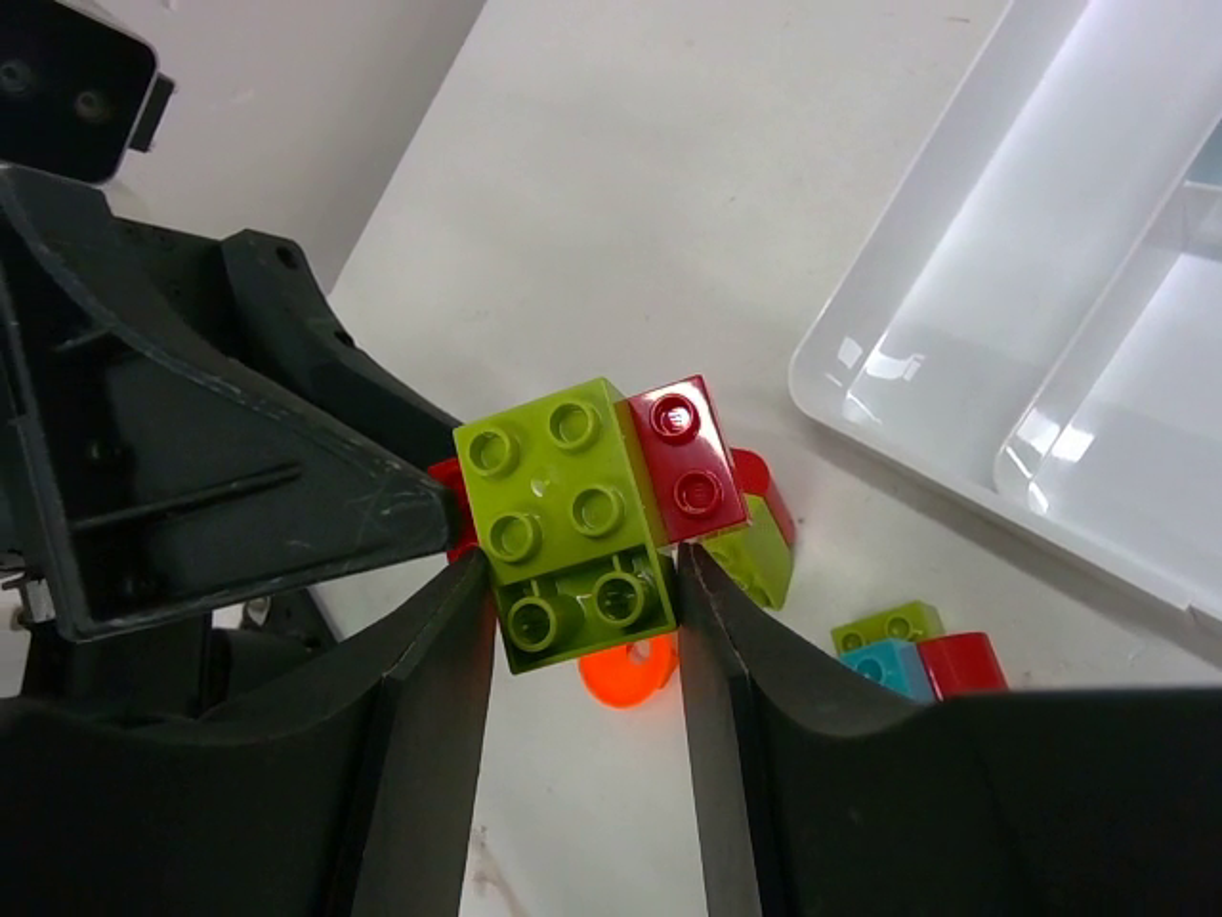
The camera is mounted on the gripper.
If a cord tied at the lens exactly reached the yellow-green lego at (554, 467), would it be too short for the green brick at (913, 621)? yes
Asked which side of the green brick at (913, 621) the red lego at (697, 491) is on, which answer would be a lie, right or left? right
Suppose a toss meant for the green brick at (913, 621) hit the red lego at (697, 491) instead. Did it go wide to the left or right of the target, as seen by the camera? left
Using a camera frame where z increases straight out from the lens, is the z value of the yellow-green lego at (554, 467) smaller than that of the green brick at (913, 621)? yes
